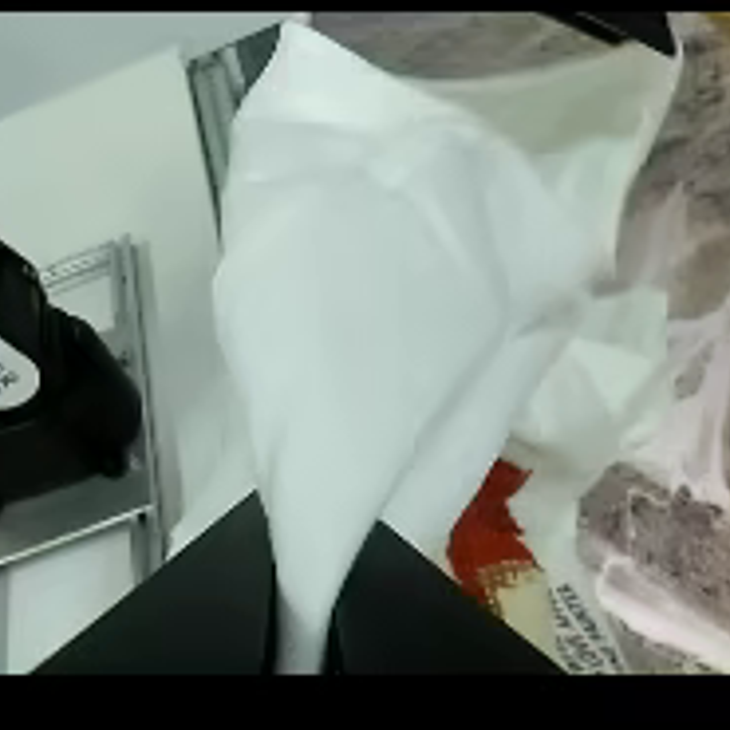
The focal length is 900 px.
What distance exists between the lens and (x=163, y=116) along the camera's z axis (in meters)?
0.972

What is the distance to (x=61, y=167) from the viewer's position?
0.978 metres

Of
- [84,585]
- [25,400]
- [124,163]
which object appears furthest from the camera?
[124,163]

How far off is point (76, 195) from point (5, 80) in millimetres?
280

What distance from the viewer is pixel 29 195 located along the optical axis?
963 mm

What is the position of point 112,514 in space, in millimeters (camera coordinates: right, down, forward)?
(-179, 107, 629)

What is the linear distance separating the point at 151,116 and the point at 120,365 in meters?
0.411

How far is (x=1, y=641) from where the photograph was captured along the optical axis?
0.138 m

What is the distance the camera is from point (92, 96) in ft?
3.457

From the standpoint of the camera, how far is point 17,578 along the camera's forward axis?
632 mm

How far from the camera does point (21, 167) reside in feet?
3.303

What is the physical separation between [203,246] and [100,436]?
0.772 feet

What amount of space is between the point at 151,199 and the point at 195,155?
0.214 ft

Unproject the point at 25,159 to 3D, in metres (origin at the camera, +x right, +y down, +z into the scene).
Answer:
(-0.388, -0.235, 1.014)

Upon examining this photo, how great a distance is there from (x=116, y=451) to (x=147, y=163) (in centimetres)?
38.7

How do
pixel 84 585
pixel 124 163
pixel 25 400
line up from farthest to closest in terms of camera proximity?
pixel 124 163 → pixel 25 400 → pixel 84 585

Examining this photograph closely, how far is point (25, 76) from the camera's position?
1.098 m

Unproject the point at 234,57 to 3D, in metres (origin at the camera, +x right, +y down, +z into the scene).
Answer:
(-0.146, -0.345, 1.013)

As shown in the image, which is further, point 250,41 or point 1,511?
point 250,41

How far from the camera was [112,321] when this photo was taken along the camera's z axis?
77.0 cm

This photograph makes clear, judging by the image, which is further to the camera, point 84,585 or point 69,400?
point 69,400

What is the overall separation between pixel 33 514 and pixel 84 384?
0.373 ft

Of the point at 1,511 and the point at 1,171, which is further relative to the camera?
the point at 1,171
